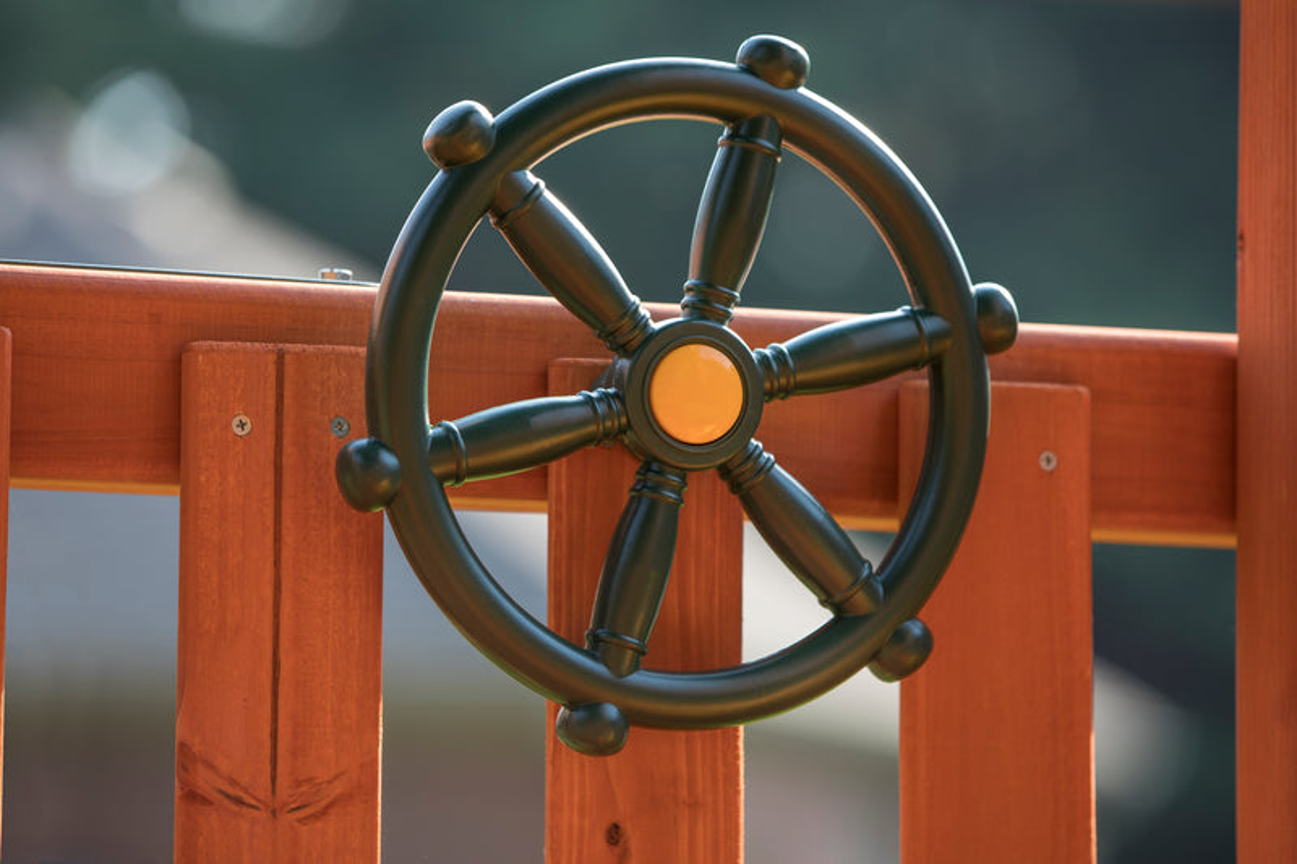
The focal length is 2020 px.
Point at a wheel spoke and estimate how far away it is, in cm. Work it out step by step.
Position in the image: (636, 569)
Edges: (610, 670), (663, 466)
Apparent size = sqrt((663 - 610)^2 + (670 - 466)^2) = 211 px
Physical size ≈ 9.2 cm
Depth = focal length * physical size / apparent size = 2020 * 9.2 / 211 = 88.1 cm
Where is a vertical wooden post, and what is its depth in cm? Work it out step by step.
Position in the image: (278, 611)
Edges: (268, 349), (282, 859)
Apparent size = sqrt((282 - 268)^2 + (859 - 349)^2) = 510 px
Physical size ≈ 23.6 cm
Depth = focal length * physical size / apparent size = 2020 * 23.6 / 510 = 93.5 cm
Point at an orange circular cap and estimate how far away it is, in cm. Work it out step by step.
Position in the image: (696, 393)
Edges: (689, 342), (701, 443)
Apparent size = sqrt((701 - 689)^2 + (443 - 342)^2) = 102 px
Physical size ≈ 4.4 cm
Depth = focal length * physical size / apparent size = 2020 * 4.4 / 102 = 87.1 cm
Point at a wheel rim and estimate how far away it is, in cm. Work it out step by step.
Position in the image: (410, 391)
Edges: (649, 60), (702, 727)
Apparent size = sqrt((702 - 649)^2 + (727 - 60)^2) = 669 px
Physical size ≈ 29.4 cm
Depth = focal length * physical size / apparent size = 2020 * 29.4 / 669 = 88.8 cm
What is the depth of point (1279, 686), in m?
1.019
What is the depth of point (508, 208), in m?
0.877
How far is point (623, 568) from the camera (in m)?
0.878
